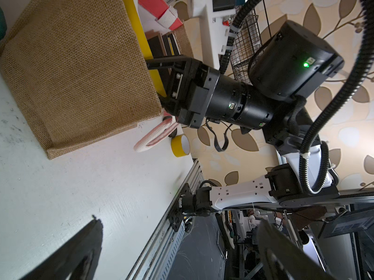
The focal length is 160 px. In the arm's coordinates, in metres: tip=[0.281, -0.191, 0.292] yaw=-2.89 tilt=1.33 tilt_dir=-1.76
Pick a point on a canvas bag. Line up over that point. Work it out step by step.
Canvas bag: pixel (78, 72)
Spot straight below the gripper: (3, 242)
Error right in the image: about -0.056 m, ignoring height (the point only appears right of the landing spot because of the viewpoint)
Error up in the image: about 0.159 m
Image right, in the arm's axes = (cos(yaw), sin(yaw)) = (cos(-2.89), sin(-2.89)) = (-0.969, -0.249)
Image up, in the arm's axes = (-sin(yaw), cos(yaw)) = (0.249, -0.969)
Move = error right * image right + error up * image up = -0.056 * (-0.969, -0.249) + 0.159 * (0.249, -0.969) = (0.094, -0.140) m
New position = tip + move = (0.281, -0.191) + (0.094, -0.140) = (0.375, -0.331) m
Distance to move = sqrt(0.094^2 + (-0.140)^2) = 0.169 m
Lined up before moving (within 0.02 m)? 0.169 >= 0.02, so no
